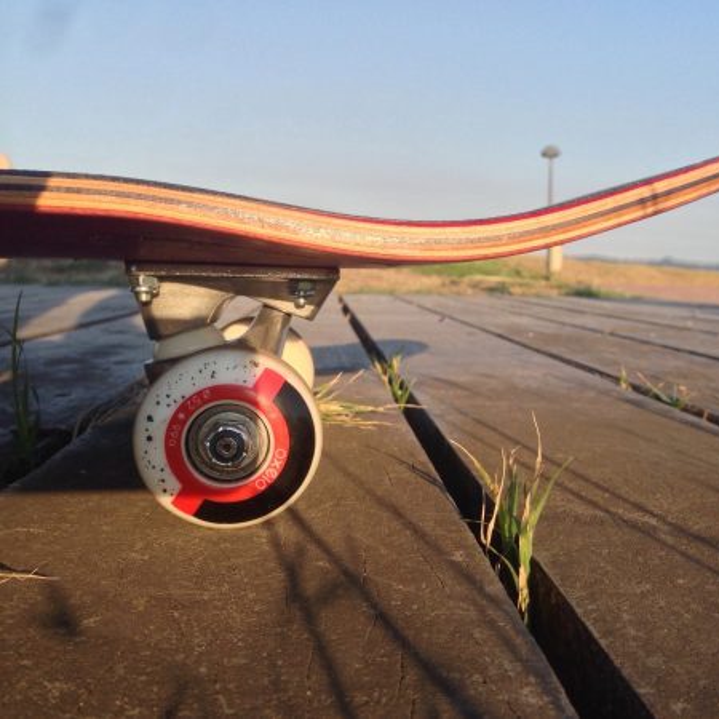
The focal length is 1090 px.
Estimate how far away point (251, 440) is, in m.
0.308
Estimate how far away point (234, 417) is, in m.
0.310
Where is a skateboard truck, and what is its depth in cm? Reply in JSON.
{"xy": [229, 389], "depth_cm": 30.9}
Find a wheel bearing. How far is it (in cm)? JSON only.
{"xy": [227, 443], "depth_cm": 30.7}
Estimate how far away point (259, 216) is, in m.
0.330
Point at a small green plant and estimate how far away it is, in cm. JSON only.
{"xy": [515, 515], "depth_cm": 29.5}
